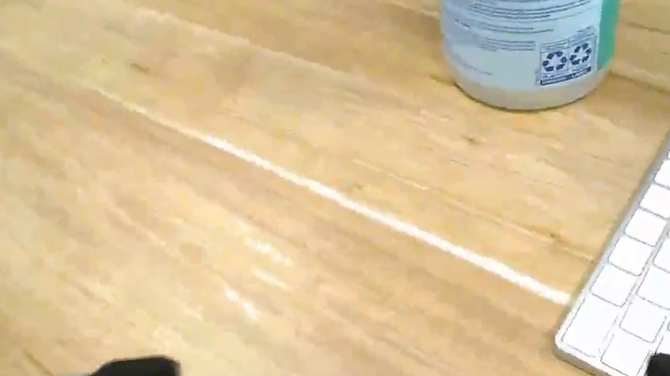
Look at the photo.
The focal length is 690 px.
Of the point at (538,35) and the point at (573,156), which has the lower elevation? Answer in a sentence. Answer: The point at (573,156) is lower.
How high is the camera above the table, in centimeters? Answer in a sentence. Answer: It's 28.3 centimetres up.
